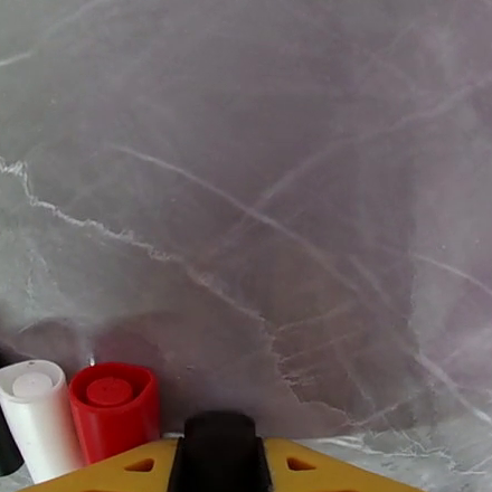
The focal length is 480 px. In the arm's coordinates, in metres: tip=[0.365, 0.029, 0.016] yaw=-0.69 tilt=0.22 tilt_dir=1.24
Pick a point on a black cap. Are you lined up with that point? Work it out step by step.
Black cap: at (219, 436)
Going straight down, the gripper lands at: (227, 455)
Offset right in the picture: about -0.001 m
Offset up in the picture: about 0.011 m
Picture right, in the arm's axes = (cos(yaw), sin(yaw)) = (cos(-0.69), sin(-0.69)) = (0.771, -0.637)
Picture up, in the arm's axes = (-sin(yaw), cos(yaw)) = (0.637, 0.771)
Move = offset right * picture right + offset up * picture up = -0.001 * (0.771, -0.637) + 0.011 * (0.637, 0.771) = (0.006, 0.009) m
New position = tip + move = (0.365, 0.029) + (0.006, 0.009) = (0.371, 0.038) m
Distance to move = sqrt(0.006^2 + 0.009^2) = 0.011 m
Lined up (within 0.02 m)? 0.011 < 0.02, so yes
